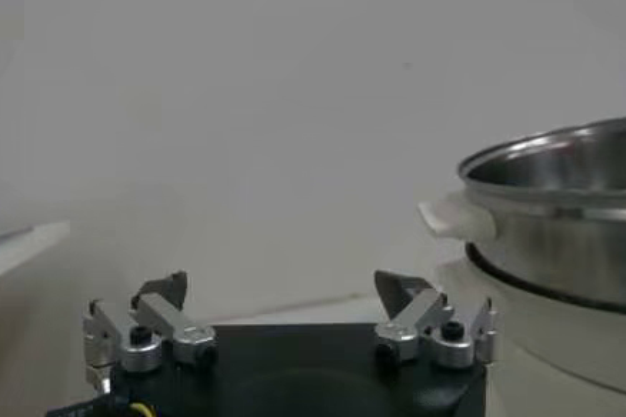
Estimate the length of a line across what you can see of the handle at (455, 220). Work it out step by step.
Actual span ~ 4.3 cm
Endpoints: (431, 229), (488, 210)
Apparent span = sqrt((488 - 431)**2 + (229 - 210)**2) = 60 px
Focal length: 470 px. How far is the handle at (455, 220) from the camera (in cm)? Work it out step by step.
Distance from the camera = focal length * actual span / apparent span = 470 * 4.3 / 60 = 33.7 cm
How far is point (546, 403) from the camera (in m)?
0.331
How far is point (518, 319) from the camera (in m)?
0.335
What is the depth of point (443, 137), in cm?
67.4
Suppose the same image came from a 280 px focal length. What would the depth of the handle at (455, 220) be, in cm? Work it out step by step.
Distance from the camera = focal length * actual span / apparent span = 280 * 4.3 / 60 = 20.1 cm
